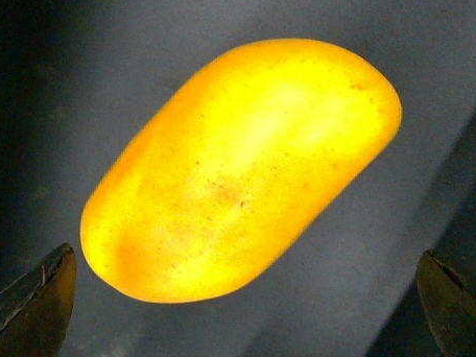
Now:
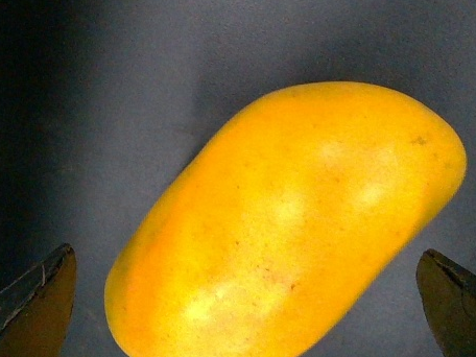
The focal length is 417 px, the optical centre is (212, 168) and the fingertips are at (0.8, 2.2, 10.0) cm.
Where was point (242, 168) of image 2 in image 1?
[208, 100]
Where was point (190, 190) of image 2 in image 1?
[163, 121]
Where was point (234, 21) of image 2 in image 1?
out of view
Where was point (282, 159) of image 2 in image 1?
[242, 93]
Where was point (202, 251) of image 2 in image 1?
[167, 170]
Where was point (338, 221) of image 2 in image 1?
[284, 149]
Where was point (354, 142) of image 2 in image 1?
[303, 83]
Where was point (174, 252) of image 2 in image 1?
[144, 172]
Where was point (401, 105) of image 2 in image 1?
[346, 58]
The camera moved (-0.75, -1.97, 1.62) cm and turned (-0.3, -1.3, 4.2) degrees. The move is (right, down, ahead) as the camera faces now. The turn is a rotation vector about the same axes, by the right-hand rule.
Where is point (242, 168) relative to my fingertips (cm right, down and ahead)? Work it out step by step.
Match in image 1: (208, 100)
Lens distortion: small
Corrected for the turn = (208, 100) rotated by (0.3, 1.3, -4.2) degrees = (212, 98)
Shift in y = 98 - 168 = -70 px
Pixels from centre = 98 - 168 = -70 px
Depth = (focal length * move down - pixels from centre * move ahead) / shift = (417 * (-1.97) - (-70) * 1.62) / (-70) = (-821.49 - (-113.4)) / (-70) = -708.09 / (-70) = 10.1 cm
Right of the camera = (x - centre x) * depth / focal length = (242 - 212) * 10.1 / 417 = 0.7 cm
Down from the camera = (y - centre y) * depth / focal length = (168 - 168) * 10.1 / 417 = 0.0 cm
Offset = (right, down, depth) - fingertips = (0.7, 0.0, 10.1) - (0.8, 2.2, 10.0) = (-0.1, -2.2, 0.1) cm
If I closed now, would that point be between the fingertips? no
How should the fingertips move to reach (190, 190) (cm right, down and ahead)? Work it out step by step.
Match in image 1: (163, 121)
Lens distortion: small
Corrected for the turn = (163, 121) rotated by (0.3, 1.3, -4.2) degrees = (169, 122)
Shift in y = 122 - 190 = -68 px
Pixels from centre = 122 - 168 = -46 px
Depth = (focal length * move down - pixels from centre * move ahead) / shift = (417 * (-1.97) - (-46) * 1.62) / (-68) = (-821.49 - (-74.52)) / (-68) = -746.97 / (-68) = 11.0 cm
Right of the camera = (x - centre x) * depth / focal length = (190 - 212) * 11.0 / 417 = -0.6 cm
Down from the camera = (y - centre y) * depth / focal length = (190 - 168) * 11.0 / 417 = 0.6 cm
Offset = (right, down, depth) - fingertips = (-0.6, 0.6, 11.0) - (0.8, 2.2, 10.0) = (-1.4, -1.6, 1.0) cm
If I closed now, would that point be between the fingertips? no
